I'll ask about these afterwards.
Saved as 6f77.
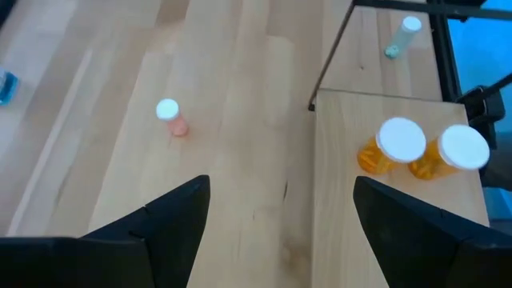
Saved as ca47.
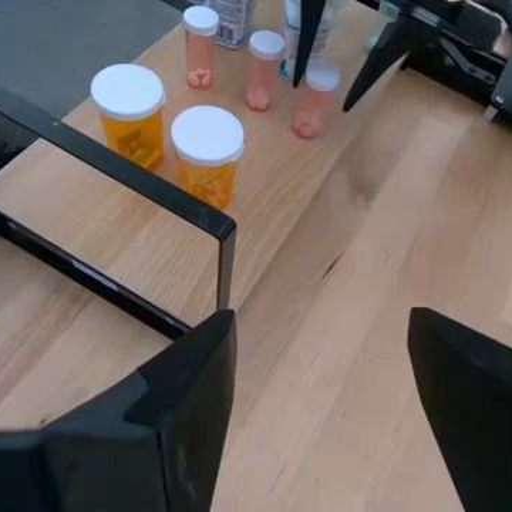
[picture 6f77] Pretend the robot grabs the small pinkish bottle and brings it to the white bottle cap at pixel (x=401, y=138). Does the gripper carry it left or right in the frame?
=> right
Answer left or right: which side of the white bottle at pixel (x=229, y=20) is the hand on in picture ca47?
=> right
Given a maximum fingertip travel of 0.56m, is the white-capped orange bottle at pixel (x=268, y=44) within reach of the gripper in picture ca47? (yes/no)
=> yes
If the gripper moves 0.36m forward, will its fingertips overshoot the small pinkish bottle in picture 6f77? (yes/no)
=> yes
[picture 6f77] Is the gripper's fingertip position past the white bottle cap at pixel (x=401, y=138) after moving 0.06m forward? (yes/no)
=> no
